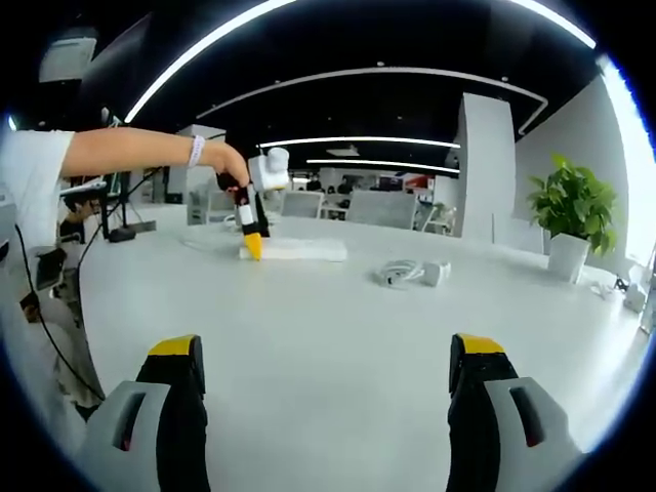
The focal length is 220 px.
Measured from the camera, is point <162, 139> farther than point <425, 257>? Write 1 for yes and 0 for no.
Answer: 0
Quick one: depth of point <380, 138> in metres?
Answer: From where the picture was taken, point <380, 138> is about 3.80 m away.
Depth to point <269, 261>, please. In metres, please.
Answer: Point <269, 261> has a depth from the camera of 0.38 m.
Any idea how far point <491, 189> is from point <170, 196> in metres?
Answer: Point <491, 189> and point <170, 196> are 5.29 m apart.
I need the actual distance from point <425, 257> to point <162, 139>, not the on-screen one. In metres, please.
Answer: The estimated distance from point <162, 139> to point <425, 257> is 0.60 m.
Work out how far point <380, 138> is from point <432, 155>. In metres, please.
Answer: The real-world distance between point <380, 138> and point <432, 155> is approximately 1.16 m.
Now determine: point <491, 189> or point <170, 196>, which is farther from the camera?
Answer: Between point <491, 189> and point <170, 196>, the one lying at greater depth is point <170, 196>.
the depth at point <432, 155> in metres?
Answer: Seen from the camera, point <432, 155> lies at a depth of 3.86 m.
